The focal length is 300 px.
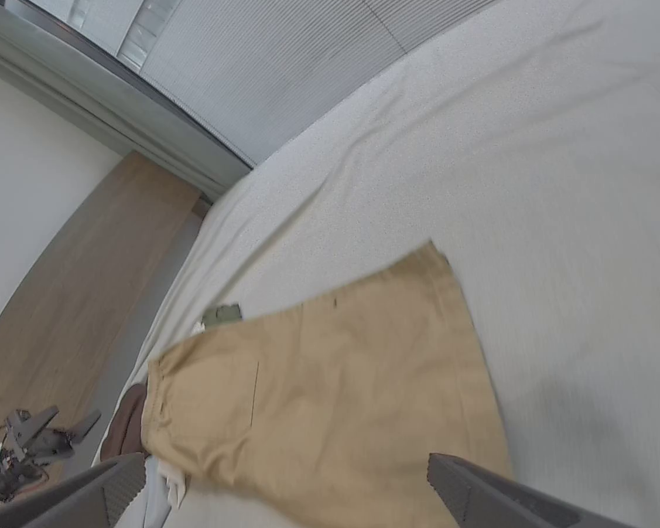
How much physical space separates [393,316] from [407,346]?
3.8 cm

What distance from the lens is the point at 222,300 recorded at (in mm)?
638

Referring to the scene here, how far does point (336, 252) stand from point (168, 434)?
36.0cm

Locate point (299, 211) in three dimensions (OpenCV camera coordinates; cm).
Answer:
(-6.0, -10.7, 62.1)

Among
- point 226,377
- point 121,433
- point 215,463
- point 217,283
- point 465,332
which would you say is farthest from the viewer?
point 217,283

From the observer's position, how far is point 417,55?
767mm

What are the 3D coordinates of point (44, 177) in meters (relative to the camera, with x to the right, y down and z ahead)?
(-1.137, -0.403, 0.907)

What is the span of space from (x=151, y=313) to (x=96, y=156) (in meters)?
0.80

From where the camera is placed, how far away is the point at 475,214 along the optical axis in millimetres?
315

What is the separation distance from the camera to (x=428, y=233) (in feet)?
1.13

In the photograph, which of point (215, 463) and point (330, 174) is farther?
point (330, 174)

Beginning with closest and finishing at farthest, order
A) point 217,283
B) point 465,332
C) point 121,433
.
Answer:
point 465,332 → point 121,433 → point 217,283

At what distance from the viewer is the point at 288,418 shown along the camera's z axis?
29.7 cm

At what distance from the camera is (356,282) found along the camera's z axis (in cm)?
36.0

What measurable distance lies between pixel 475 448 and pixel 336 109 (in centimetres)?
99.0

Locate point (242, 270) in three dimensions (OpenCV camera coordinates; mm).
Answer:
(-188, 12, 644)

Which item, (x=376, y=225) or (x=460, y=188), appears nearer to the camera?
(x=460, y=188)

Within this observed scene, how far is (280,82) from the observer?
1083mm

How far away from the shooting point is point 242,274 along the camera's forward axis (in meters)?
0.64

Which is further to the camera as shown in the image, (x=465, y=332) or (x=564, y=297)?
(x=465, y=332)

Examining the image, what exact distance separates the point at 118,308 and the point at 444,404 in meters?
1.09

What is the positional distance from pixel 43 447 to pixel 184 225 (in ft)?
3.81

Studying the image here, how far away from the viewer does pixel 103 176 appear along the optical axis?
112.4cm
